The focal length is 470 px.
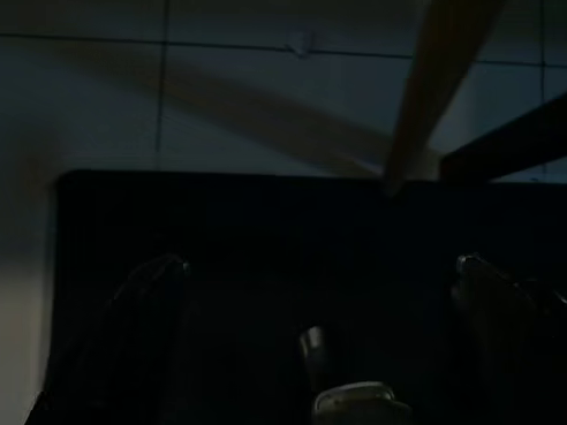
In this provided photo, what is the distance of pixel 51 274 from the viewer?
675 mm

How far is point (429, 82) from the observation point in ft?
1.269

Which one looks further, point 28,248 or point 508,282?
point 28,248

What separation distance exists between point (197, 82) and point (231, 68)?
55 mm

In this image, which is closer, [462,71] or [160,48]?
[462,71]

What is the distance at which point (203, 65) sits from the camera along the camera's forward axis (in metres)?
0.707

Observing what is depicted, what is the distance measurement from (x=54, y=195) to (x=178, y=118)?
0.213 meters

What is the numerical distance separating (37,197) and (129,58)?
9.80 inches

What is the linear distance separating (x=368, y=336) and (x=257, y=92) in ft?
1.293

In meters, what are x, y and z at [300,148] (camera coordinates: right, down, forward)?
(0.025, -0.097, 0.698)

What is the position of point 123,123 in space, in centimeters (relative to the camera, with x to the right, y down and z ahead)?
(-23.8, -13.3, 69.5)

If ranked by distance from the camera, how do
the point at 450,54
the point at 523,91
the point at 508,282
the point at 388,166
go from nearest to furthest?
1. the point at 508,282
2. the point at 450,54
3. the point at 388,166
4. the point at 523,91

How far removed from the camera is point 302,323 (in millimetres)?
675

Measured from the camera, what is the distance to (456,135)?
709mm

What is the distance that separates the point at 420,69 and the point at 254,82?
368mm

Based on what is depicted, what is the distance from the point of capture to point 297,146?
0.698m

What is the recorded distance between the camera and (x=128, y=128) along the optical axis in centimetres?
69.4

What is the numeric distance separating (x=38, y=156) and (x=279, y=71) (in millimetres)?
380

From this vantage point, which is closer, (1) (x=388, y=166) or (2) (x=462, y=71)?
(2) (x=462, y=71)

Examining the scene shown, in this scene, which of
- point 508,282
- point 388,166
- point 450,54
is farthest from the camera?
point 388,166

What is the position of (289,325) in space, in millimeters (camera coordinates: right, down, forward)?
(9, 161, 674)

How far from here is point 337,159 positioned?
27.46 inches

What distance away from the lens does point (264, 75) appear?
70.7 cm
